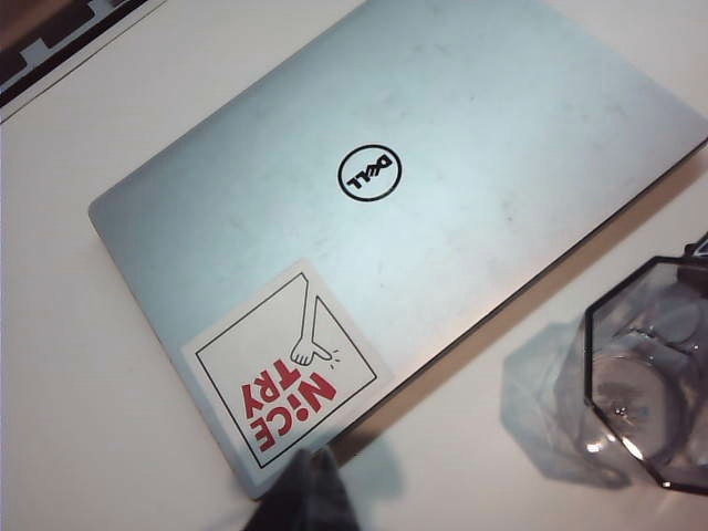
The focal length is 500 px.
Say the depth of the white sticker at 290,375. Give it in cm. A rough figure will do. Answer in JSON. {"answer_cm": 28}
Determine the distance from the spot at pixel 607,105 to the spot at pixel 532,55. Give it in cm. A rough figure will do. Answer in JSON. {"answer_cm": 6}
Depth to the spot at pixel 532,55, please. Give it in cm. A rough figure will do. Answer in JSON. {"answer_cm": 32}
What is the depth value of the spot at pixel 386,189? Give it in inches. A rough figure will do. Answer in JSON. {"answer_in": 12}
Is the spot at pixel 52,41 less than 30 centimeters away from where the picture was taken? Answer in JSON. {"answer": false}
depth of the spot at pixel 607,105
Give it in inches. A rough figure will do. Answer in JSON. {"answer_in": 12}
